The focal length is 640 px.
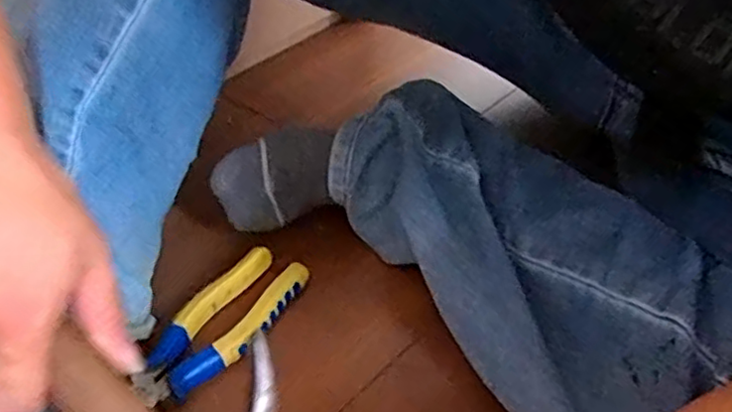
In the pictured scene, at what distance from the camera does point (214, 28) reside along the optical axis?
432 mm

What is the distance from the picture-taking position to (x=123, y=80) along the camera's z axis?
1.251 feet

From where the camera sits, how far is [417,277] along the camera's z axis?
0.476 m

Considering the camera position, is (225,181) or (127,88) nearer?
(127,88)

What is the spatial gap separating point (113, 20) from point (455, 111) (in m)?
0.252

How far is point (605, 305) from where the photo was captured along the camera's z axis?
1.143 ft

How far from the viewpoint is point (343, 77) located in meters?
0.727

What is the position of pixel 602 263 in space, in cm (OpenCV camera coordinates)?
(13.0, 3.2, 36.4)

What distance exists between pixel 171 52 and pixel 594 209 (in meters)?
0.281

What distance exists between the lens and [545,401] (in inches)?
13.72

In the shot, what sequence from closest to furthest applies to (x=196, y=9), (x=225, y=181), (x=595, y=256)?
(x=595, y=256) → (x=196, y=9) → (x=225, y=181)

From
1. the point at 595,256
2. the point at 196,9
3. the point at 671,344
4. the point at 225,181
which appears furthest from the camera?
the point at 225,181

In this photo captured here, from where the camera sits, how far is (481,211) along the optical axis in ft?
1.442

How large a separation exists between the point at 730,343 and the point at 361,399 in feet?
0.691

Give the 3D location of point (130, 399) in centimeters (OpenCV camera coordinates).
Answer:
(-10.8, 8.9, 28.6)

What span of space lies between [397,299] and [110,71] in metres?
0.244

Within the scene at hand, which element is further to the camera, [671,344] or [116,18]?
[116,18]

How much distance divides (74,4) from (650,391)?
0.373 metres

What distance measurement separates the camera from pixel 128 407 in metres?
0.284

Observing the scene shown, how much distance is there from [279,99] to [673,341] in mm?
480

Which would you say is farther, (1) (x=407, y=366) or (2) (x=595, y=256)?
(1) (x=407, y=366)

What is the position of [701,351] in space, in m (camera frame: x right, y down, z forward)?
(0.146, 0.064, 0.289)

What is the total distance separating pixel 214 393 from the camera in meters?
0.402
